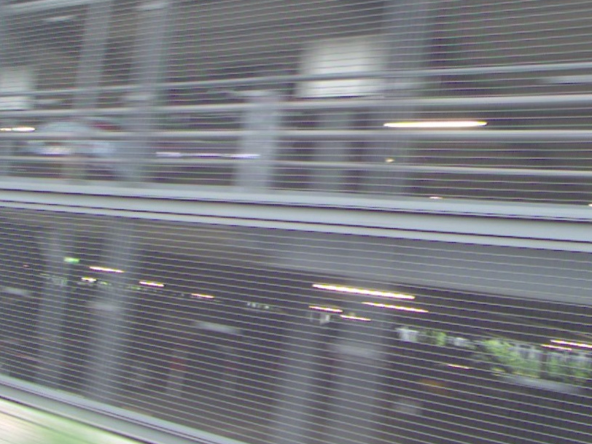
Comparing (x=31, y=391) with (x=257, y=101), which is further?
(x=31, y=391)

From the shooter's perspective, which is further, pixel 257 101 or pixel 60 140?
pixel 60 140

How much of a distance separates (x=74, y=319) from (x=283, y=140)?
246 cm

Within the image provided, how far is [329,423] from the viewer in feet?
39.2

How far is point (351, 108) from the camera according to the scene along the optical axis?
5.58m

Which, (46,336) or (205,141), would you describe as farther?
(46,336)

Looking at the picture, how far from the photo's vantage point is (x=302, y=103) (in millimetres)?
5938

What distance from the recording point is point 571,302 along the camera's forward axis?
441 centimetres

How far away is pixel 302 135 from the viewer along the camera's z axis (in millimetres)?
5721

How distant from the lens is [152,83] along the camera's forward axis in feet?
21.4

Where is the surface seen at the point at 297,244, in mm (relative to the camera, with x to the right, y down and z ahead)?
(18, 179, 5750)

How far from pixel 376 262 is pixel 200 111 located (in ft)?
7.58

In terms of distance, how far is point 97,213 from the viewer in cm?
648

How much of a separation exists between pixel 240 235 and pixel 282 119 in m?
0.92

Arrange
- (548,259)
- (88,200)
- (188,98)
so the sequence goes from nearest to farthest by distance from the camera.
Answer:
1. (548,259)
2. (188,98)
3. (88,200)

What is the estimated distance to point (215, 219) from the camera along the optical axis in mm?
5750

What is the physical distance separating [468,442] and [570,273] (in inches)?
316

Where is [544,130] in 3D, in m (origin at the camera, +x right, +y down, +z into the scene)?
(1.60, -0.56, 4.63)

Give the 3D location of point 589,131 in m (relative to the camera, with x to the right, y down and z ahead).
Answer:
(1.82, -0.54, 4.47)

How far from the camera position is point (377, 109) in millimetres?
5274

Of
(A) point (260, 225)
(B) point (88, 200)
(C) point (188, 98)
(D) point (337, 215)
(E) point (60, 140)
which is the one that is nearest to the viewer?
(D) point (337, 215)

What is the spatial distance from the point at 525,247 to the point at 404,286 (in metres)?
1.09

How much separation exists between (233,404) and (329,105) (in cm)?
828
